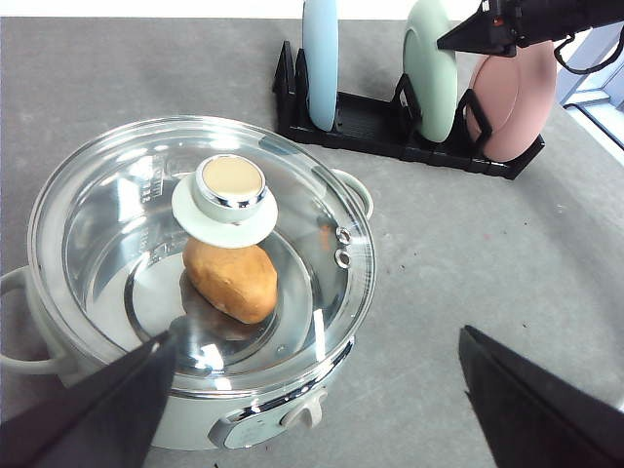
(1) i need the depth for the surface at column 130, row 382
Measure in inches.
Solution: 3.8 inches.
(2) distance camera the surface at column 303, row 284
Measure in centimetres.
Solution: The camera is 43.4 centimetres from the surface at column 303, row 284.
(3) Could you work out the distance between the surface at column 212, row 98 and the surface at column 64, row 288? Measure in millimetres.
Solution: Approximately 426 millimetres.
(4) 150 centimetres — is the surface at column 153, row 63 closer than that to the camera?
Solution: Yes
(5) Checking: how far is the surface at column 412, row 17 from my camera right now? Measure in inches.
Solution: 24.0 inches.
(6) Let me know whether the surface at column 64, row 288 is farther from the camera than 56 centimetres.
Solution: No
